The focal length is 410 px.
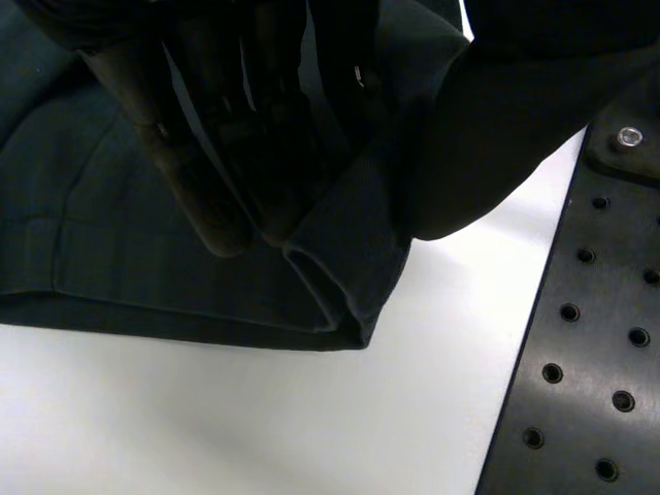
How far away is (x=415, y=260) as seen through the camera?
0.803ft

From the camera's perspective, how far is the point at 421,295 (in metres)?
0.237

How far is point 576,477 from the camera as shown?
0.198 meters

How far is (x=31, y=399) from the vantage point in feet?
0.753

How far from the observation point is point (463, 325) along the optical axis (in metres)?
0.231

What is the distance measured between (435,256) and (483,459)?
0.112m

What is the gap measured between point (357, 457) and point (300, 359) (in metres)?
0.059

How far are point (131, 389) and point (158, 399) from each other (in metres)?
0.017

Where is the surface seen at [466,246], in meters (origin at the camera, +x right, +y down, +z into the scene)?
(0.082, -0.002, 0.245)

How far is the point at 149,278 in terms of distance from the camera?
0.241 m

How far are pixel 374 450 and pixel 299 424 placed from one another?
4.2cm

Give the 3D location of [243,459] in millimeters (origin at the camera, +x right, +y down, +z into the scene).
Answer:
(-46, 111, 214)

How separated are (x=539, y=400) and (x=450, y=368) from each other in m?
0.047

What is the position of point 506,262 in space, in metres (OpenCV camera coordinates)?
(0.105, 0.007, 0.241)

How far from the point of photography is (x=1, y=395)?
0.231m

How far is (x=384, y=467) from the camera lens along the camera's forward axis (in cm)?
21.0

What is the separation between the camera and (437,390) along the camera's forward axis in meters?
0.221

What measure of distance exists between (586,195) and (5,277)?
356mm
